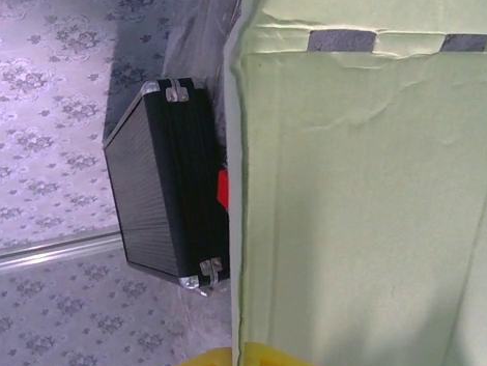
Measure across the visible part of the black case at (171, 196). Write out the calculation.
Physical size: about 20.0 cm
Edges: (148, 82), (190, 287)
Apparent size = sqrt((190 - 148)^2 + (287 - 82)^2) = 209 px
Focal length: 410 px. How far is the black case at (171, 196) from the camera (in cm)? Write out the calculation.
Distance from the camera = focal length * physical size / apparent size = 410 * 20.0 / 209 = 39.2 cm
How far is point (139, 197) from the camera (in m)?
0.485
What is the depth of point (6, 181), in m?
0.641
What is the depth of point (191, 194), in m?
0.390
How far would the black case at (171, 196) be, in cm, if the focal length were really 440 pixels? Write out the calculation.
Distance from the camera = focal length * physical size / apparent size = 440 * 20.0 / 209 = 42.1 cm
